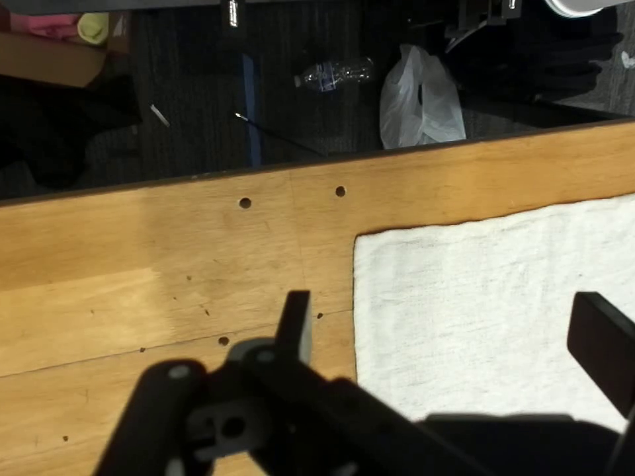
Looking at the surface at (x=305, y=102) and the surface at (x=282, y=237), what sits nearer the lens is the surface at (x=282, y=237).
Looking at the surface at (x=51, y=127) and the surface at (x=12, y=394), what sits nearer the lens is the surface at (x=12, y=394).
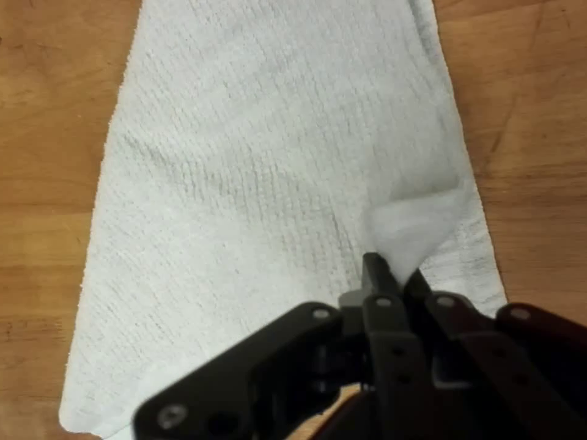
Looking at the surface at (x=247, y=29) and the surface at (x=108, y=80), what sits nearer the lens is the surface at (x=247, y=29).
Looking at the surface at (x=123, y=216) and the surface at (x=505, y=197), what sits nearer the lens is the surface at (x=505, y=197).
